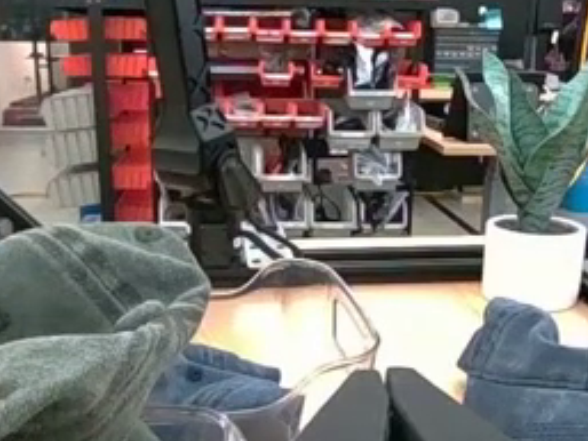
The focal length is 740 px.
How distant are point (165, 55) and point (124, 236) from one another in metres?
0.452

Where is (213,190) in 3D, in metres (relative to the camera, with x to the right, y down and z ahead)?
(-0.078, -0.028, 0.728)

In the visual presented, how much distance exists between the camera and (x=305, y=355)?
59.5 cm

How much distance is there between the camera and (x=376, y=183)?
2.380 m

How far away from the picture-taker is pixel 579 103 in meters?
0.667

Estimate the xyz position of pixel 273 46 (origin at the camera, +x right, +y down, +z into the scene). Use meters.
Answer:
(-0.062, -0.530, 2.321)

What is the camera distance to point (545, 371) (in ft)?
1.515

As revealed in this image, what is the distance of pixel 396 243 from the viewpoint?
0.851 m

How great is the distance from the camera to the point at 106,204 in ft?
9.043

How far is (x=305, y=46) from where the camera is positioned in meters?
2.318

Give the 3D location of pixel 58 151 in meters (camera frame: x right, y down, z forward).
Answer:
(-0.950, -0.272, 3.026)

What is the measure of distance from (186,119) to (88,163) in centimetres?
227.5

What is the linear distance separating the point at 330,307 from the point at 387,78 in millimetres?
1714

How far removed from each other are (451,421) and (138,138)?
2714 mm

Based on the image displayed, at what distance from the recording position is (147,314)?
0.237 metres

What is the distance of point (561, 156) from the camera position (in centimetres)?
67.0

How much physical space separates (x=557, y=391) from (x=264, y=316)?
0.305 metres

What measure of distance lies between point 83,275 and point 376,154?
216.4cm
